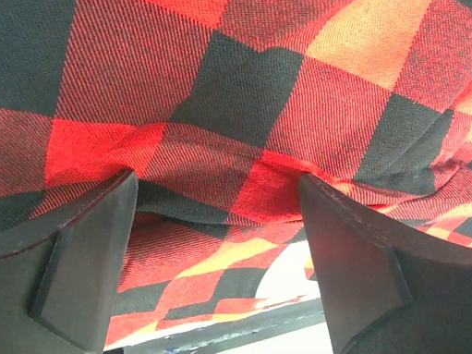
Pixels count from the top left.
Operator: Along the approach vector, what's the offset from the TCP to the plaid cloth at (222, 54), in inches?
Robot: 0.4 inches
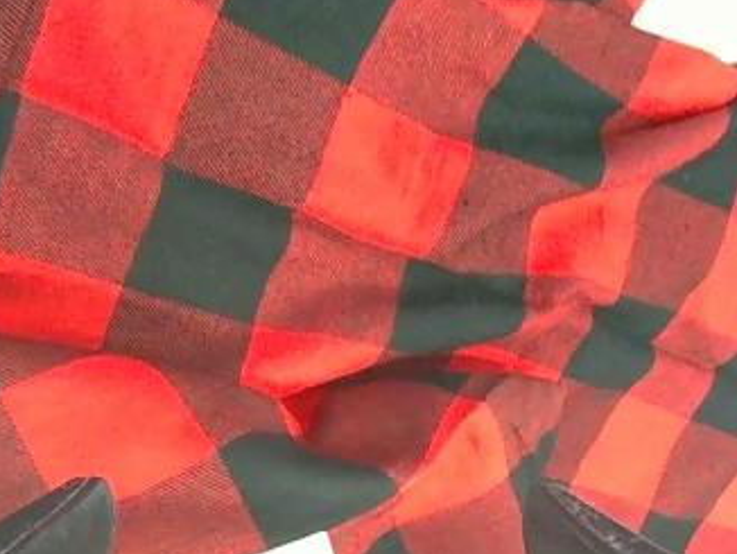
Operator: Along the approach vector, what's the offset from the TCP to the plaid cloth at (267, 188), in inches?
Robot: 4.6 inches
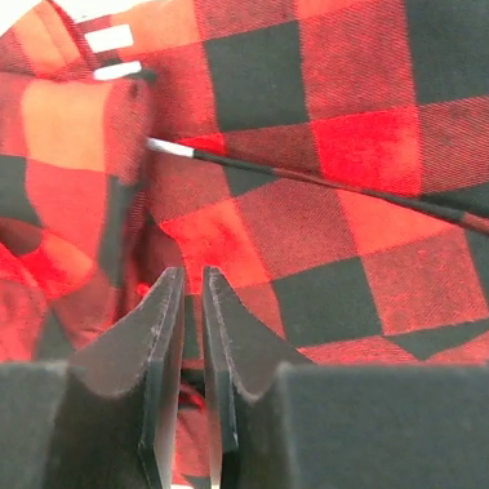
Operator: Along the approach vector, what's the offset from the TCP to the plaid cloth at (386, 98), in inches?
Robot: 2.3 inches
